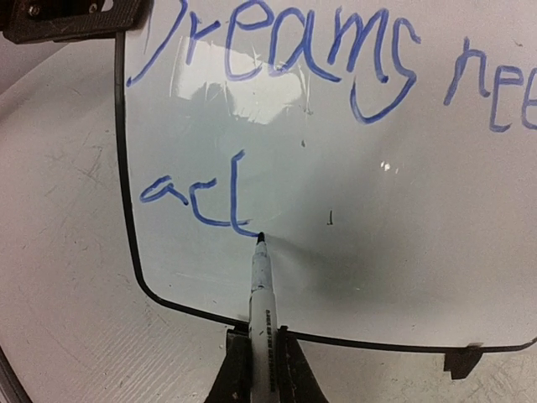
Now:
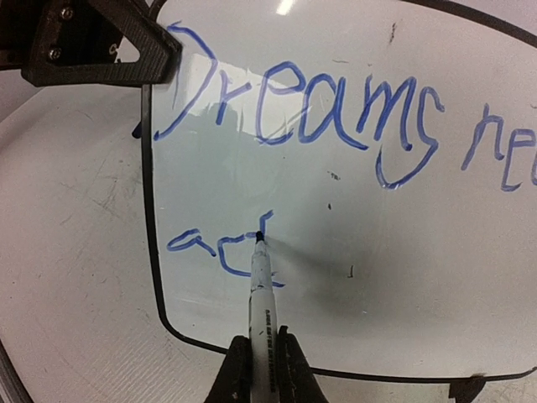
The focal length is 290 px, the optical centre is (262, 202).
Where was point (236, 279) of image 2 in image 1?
[209, 229]
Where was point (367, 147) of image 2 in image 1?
[339, 79]
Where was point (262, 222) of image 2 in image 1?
[233, 164]
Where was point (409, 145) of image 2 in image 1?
[385, 77]
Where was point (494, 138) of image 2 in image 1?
[478, 74]
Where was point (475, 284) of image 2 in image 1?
[467, 237]
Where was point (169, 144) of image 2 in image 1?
[141, 89]
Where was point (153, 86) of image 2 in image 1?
[127, 32]
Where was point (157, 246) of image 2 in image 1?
[130, 199]
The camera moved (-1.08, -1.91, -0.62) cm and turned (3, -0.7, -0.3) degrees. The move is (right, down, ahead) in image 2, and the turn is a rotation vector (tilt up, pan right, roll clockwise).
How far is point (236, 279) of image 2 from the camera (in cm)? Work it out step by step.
Match in image 1: (209, 229)
Lens distortion: small
Without the rotation = (209, 229) rotated by (-3, 0.7, 0.3) degrees = (212, 244)
Parallax in y = 244 - 279 = -35 px
Pixels from centre = 244 - 202 = 42 px
Depth = (focal length * move down - pixels from centre * move ahead) / parallax = (290 * (-1.91) - 42 * (-0.62)) / (-35) = (-553.9 - (-26.04)) / (-35) = -527.86 / (-35) = 15.1 cm
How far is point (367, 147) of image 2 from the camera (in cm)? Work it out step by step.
Match in image 1: (339, 79)
Lens distortion: too large to triangulate
Estimated depth: about 10.8 cm
